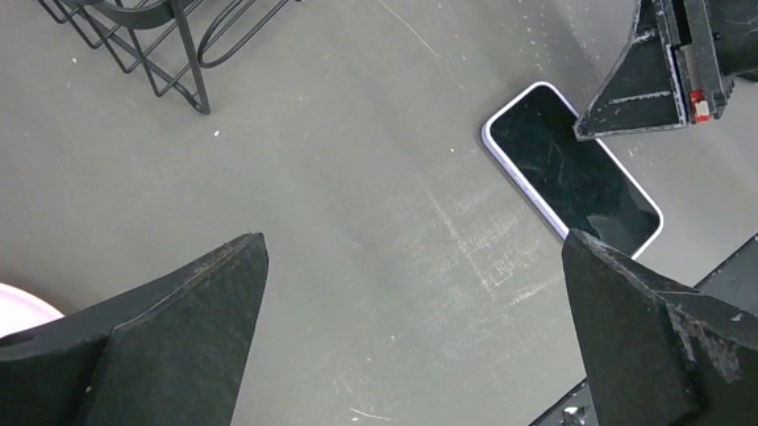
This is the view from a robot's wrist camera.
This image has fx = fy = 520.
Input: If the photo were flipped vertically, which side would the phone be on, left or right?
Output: right
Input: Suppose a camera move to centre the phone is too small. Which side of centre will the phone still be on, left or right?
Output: right
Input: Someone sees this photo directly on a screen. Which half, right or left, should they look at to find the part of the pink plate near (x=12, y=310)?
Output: left
